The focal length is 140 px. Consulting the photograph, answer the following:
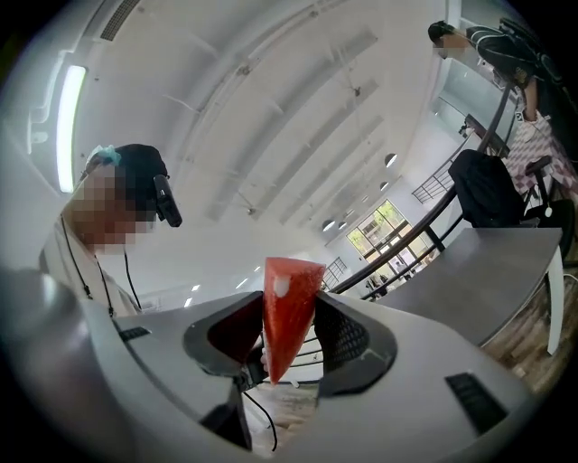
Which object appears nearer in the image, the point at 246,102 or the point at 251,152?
the point at 246,102

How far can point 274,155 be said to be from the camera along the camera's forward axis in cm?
297.2

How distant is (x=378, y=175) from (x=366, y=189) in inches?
39.78

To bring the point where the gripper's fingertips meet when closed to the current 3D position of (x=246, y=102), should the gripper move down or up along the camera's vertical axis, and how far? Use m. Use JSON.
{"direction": "up", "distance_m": 2.008}

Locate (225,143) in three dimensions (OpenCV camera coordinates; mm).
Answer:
(-1098, -1450, 2023)

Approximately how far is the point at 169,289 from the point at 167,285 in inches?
3.24

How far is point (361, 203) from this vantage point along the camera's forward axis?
22.910ft

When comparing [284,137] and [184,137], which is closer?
[184,137]

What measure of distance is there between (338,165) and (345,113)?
5.775ft

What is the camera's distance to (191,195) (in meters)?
2.31

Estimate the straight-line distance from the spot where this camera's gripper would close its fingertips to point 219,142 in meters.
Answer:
2.63

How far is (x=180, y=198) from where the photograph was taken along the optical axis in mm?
1993

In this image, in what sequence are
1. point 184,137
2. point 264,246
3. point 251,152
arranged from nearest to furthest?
point 184,137 → point 251,152 → point 264,246

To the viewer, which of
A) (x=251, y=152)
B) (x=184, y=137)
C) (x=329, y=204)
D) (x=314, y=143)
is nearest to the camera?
(x=184, y=137)

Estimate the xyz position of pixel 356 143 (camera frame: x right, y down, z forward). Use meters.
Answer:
(2.350, -2.924, 4.048)

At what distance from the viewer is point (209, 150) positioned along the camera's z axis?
6.317 ft

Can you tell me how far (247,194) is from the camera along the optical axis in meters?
3.44

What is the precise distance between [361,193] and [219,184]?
22.806 ft

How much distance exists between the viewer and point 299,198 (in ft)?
16.46

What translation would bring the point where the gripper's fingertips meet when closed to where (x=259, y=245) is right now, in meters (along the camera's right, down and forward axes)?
(-0.896, 0.512, 4.036)

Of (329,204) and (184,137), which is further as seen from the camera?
(329,204)

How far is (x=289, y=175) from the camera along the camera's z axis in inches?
145.55

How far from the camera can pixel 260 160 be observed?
2.69 meters

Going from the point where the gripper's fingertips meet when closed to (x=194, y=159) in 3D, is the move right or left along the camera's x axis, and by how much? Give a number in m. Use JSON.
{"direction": "left", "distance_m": 1.396}

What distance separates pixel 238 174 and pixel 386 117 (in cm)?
526.3

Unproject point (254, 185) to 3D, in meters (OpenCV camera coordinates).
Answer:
(-0.852, -1.019, 3.232)

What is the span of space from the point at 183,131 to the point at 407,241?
2.76 m
